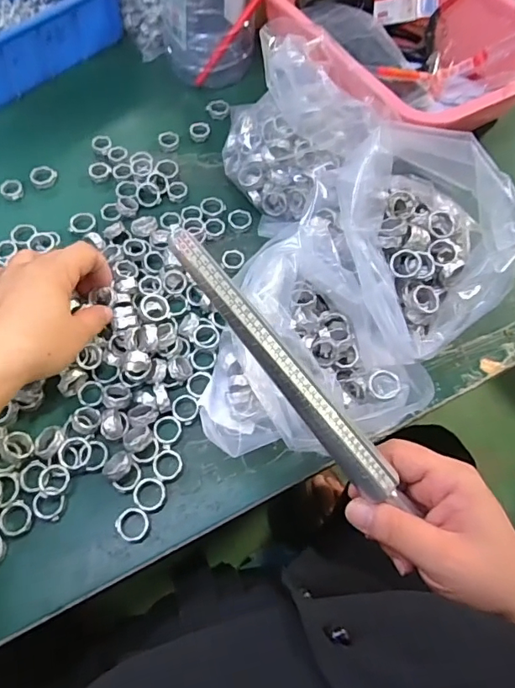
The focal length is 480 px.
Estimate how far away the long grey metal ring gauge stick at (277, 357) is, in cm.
24.4
